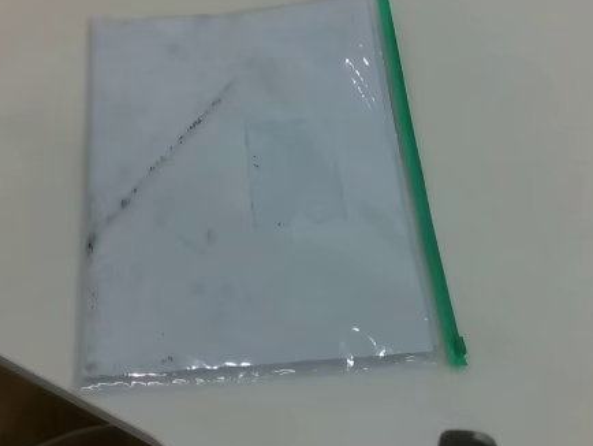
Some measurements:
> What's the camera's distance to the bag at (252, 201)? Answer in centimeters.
I'd estimate 56.7 centimeters.
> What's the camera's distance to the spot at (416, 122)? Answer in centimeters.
I'd estimate 61.4 centimeters.
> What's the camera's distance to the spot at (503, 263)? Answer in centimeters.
I'd estimate 54.8 centimeters.
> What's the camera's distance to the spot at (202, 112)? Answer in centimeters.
I'd estimate 60.9 centimeters.
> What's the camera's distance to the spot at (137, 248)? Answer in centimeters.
I'd estimate 54.3 centimeters.
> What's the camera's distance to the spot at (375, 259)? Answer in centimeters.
I'd estimate 54.5 centimeters.
